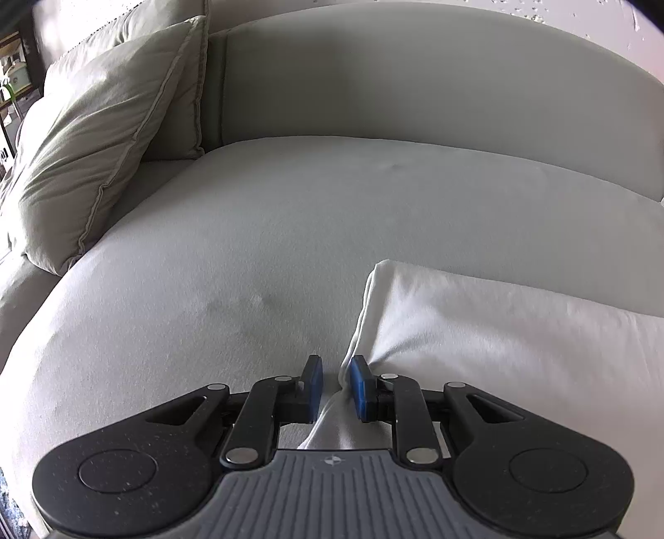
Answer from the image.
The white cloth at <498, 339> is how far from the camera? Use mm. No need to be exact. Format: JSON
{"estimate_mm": 154}
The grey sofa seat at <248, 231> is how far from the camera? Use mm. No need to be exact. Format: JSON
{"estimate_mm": 282}
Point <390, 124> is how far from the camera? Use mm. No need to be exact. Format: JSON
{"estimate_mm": 434}
